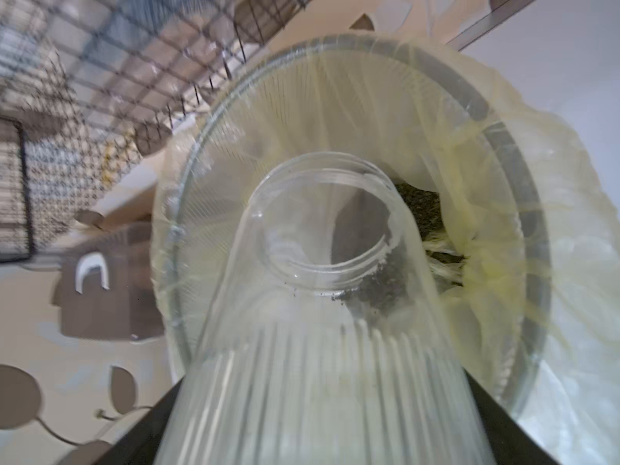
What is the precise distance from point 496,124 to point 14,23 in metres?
0.375

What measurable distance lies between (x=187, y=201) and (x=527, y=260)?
262mm

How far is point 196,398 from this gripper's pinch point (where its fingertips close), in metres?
0.045

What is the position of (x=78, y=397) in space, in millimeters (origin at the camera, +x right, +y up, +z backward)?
(-547, -365, -647)

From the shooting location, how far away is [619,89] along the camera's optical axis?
0.272m

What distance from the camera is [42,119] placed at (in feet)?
1.054

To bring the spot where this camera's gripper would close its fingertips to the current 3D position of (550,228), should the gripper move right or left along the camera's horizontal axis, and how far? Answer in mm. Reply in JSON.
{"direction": "right", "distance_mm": 91}

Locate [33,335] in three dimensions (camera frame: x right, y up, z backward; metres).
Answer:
(-0.632, -0.220, -0.627)

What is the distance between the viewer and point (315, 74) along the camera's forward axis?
0.179 m

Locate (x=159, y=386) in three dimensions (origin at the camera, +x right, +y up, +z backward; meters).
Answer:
(-0.436, -0.419, -0.785)

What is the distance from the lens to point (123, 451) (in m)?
0.062

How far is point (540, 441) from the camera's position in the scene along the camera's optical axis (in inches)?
3.74

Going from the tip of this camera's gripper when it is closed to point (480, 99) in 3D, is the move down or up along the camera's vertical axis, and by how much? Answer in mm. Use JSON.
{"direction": "up", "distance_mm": 103}

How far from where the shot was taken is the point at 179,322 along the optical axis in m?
0.250

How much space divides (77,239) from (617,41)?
0.992m

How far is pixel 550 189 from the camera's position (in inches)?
3.95

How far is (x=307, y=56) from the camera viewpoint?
0.561 ft

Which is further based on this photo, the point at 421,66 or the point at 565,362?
the point at 421,66

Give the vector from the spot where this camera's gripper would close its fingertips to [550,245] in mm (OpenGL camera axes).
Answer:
(91, 44, -4)

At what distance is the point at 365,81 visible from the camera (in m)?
0.163

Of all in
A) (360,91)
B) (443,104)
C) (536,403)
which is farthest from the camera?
(360,91)

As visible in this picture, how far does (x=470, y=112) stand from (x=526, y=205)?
0.044 m

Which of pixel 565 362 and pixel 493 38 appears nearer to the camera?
pixel 565 362

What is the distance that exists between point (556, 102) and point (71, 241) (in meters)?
0.948

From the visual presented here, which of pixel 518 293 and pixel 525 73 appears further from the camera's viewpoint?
pixel 525 73

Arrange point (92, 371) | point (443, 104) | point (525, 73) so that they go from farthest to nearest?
point (92, 371) > point (525, 73) > point (443, 104)

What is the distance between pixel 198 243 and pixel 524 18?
48.1 cm
